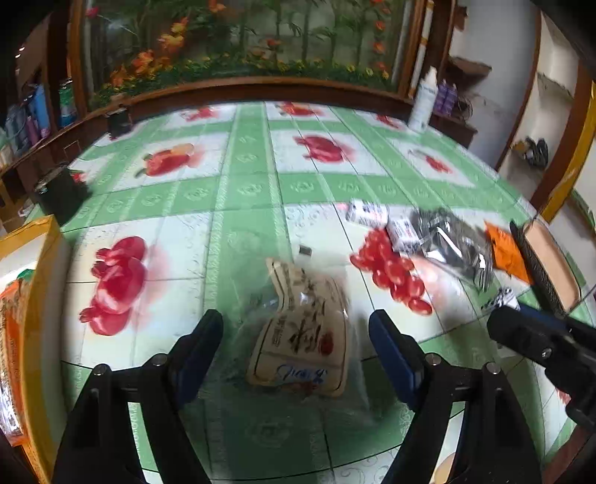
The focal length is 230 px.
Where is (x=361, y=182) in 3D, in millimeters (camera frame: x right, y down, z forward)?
(72, -75, 240)

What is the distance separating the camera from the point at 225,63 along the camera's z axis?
2.629 ft

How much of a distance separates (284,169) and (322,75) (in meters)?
1.075

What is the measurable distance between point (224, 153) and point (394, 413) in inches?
11.98

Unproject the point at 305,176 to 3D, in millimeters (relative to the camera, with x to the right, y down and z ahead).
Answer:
(9, -79, 235)

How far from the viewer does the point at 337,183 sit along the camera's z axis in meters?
0.232

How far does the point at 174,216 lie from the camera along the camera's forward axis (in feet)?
0.589

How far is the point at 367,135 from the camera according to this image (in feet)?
1.156

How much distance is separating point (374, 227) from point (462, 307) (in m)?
0.103

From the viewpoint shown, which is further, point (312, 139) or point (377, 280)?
point (312, 139)

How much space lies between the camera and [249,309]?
0.438 feet

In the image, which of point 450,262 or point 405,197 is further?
point 405,197

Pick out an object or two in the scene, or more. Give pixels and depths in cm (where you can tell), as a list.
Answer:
- clear bag (301,331)
- table (246,194): 20.6 cm

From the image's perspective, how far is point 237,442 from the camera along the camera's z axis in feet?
0.269

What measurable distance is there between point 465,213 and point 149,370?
1.094 feet

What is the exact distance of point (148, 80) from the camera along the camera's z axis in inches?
27.89

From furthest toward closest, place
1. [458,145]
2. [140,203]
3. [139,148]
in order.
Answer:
[458,145]
[139,148]
[140,203]

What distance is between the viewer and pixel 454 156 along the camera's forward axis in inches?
14.57
